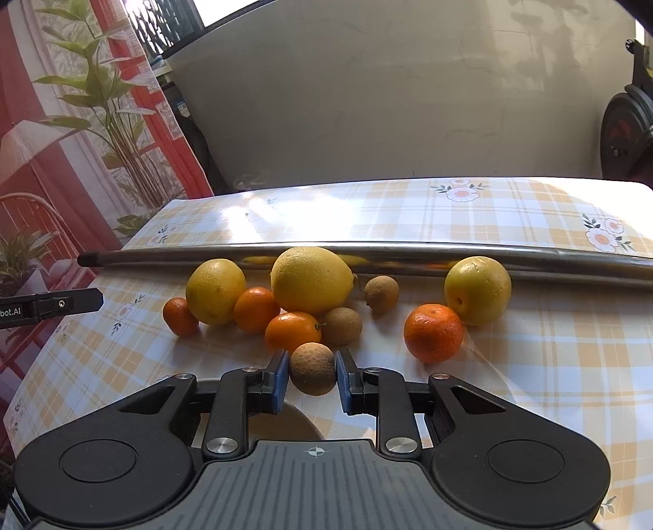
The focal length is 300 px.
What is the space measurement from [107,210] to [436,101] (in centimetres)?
127.3

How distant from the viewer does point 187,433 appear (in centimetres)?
7.3

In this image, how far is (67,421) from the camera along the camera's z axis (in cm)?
23.8

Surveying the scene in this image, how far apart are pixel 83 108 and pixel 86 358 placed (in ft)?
2.528

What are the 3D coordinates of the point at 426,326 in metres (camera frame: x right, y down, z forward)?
(0.068, 0.025, 0.173)

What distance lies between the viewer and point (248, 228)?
397 mm

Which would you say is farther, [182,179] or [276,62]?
[276,62]

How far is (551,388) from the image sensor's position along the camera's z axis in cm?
14.0

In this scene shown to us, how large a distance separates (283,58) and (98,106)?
2.785 ft

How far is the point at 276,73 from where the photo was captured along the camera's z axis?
1.160 meters

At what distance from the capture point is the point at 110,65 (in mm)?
597

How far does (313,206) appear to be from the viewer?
38.7cm

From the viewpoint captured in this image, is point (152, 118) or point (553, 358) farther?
point (152, 118)

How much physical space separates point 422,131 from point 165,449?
54.34 inches

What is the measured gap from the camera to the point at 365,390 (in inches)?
3.72

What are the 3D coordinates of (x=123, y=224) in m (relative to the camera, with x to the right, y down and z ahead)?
(-0.590, -0.190, 0.804)

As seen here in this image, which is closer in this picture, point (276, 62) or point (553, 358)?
point (553, 358)
